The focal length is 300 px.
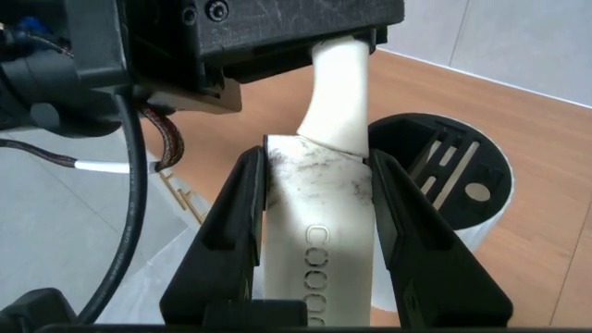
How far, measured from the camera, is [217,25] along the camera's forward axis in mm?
121

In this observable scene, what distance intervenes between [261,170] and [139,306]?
4.491ft

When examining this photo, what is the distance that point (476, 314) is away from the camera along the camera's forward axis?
65 millimetres

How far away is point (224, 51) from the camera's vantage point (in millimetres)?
125

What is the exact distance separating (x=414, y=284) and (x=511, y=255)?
423mm

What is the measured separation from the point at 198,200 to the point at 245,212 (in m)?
0.53

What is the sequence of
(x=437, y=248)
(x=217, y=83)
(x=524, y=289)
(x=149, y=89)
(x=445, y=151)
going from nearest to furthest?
(x=437, y=248) → (x=149, y=89) → (x=217, y=83) → (x=445, y=151) → (x=524, y=289)

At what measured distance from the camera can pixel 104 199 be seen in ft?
3.36

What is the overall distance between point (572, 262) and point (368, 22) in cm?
45.8

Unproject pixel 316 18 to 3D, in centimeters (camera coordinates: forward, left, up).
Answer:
(12.2, -0.9, 6.0)

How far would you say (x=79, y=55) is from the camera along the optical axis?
0.10m

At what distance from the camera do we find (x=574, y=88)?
1.872 ft

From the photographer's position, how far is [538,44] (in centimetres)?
56.6

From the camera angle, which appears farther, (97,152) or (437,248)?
(97,152)

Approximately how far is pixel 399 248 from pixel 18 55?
180 mm

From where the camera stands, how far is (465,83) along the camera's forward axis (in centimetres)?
66.7

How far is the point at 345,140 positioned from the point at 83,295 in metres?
1.35

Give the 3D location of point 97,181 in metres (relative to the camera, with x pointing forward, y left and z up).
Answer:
(0.986, 0.647, -0.054)

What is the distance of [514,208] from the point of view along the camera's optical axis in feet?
1.46

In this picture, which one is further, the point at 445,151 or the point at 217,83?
the point at 445,151

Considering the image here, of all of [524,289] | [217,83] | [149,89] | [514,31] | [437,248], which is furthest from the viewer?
[514,31]

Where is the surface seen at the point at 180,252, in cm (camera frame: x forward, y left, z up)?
(134.1, 50.5, -38.8)

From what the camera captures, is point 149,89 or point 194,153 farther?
point 194,153
